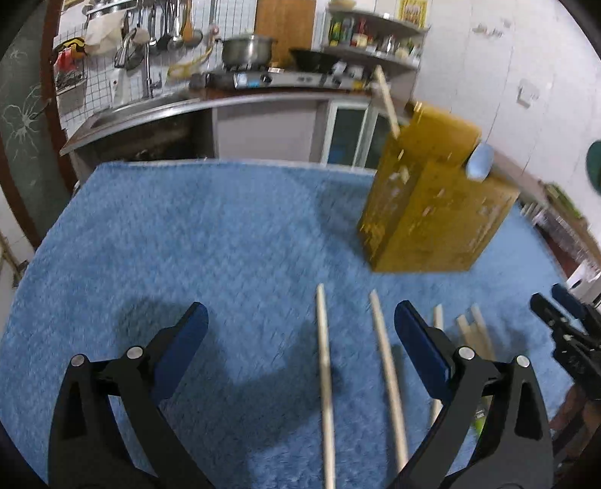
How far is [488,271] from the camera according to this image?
0.259 m

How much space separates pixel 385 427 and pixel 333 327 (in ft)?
0.324

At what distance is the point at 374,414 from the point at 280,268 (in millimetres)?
158

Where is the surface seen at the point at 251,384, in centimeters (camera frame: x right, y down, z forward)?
(-3.6, 10.3, 14.8)

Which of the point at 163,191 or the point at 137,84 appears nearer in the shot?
the point at 163,191

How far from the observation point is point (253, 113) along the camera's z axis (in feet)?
2.907

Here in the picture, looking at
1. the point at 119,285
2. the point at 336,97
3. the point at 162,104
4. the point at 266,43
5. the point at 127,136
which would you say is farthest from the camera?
the point at 336,97

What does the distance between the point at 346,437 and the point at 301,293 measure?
0.132m

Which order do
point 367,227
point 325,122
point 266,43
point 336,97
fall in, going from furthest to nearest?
point 325,122, point 336,97, point 266,43, point 367,227

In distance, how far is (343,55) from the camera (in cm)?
131.6

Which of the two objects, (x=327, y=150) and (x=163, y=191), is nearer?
(x=163, y=191)

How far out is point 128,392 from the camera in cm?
4.3

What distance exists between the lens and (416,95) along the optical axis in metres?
1.352

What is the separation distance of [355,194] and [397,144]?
15.1 cm

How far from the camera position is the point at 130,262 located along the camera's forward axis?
20.1 centimetres

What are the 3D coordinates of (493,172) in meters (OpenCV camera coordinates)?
(0.234, -0.086, 0.201)

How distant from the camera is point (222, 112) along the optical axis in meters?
0.784

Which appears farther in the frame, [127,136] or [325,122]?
[325,122]

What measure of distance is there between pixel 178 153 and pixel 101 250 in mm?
1065

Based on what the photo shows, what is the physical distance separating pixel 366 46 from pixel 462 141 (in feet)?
5.231

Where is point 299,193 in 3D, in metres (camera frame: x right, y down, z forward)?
(-0.002, -0.071, 0.319)

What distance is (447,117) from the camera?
0.186 m

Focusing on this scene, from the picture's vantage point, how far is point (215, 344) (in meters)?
0.165
